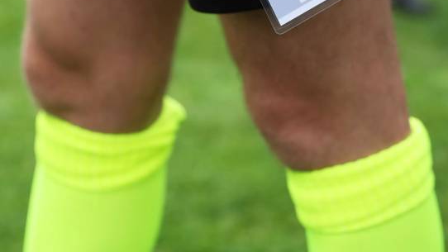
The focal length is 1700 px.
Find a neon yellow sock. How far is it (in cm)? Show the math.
Position in the image: (372, 201)
Opposite edges: (297, 216), (433, 189)
Apparent size = sqrt((433 - 297)^2 + (216 - 189)^2) = 139 px
True size: about 10.7 cm
Depth = focal length * true size / apparent size = 1700 * 10.7 / 139 = 130.9 cm
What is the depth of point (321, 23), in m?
1.281
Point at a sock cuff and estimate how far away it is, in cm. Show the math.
Position in the image: (106, 149)
Opposite edges: (36, 158), (173, 140)
Apparent size = sqrt((173 - 36)^2 + (158 - 140)^2) = 138 px
True size: about 12.0 cm
Depth = focal length * true size / apparent size = 1700 * 12.0 / 138 = 147.8 cm
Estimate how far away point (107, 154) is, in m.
1.466
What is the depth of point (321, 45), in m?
1.286
